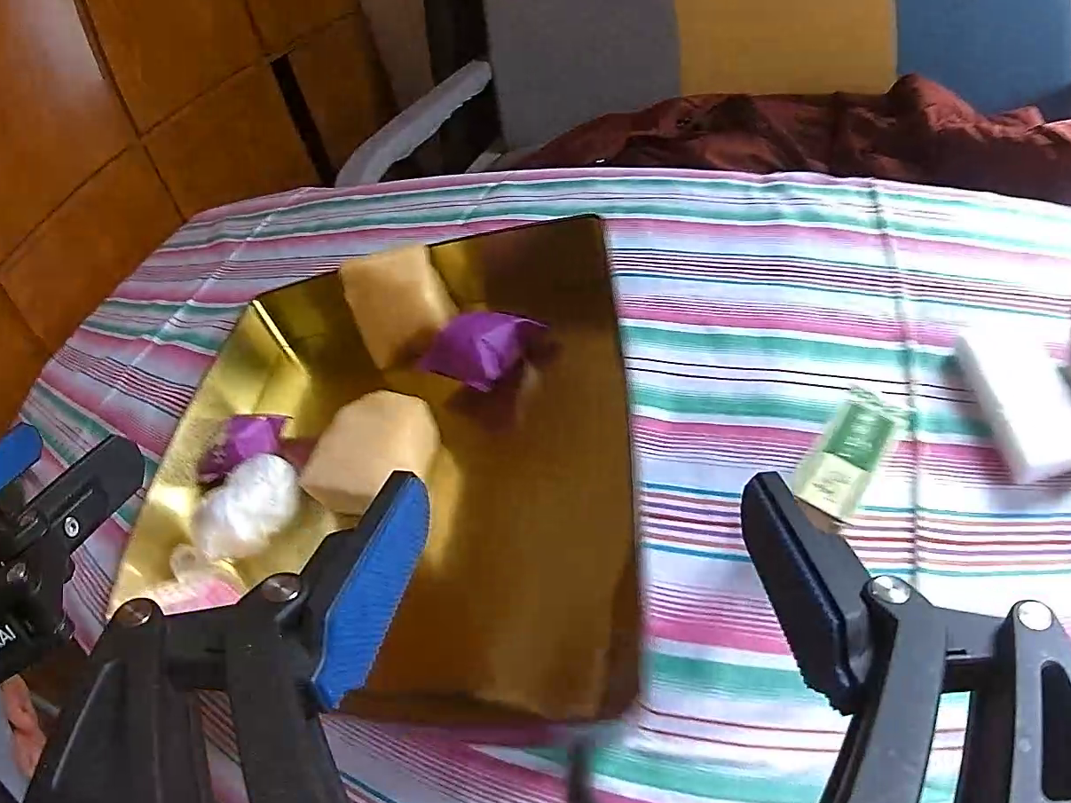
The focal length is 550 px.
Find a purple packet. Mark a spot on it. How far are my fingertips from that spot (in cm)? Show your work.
Where the fingertips would meet: at (587, 480), depth ≈ 12.9 cm
Purple packet: at (479, 349), depth ≈ 29.6 cm
Ahead = object depth - fingertip depth = 29.6 - 12.9 = 16.7 cm
Right of the fingertips ≈ -5.8 cm
Down from the fingertips ≈ -2.6 cm
Total distance = √(ahead² + right² + down²) = √(16.7² + (-5.8)² + (-2.6)²) = 17.9 cm
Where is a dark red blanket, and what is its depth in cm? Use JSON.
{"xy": [917, 133], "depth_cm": 56.6}
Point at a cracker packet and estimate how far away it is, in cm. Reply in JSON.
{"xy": [863, 429], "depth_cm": 21.0}
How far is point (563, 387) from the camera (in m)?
0.303
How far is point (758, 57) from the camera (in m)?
0.802
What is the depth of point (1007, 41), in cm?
60.6
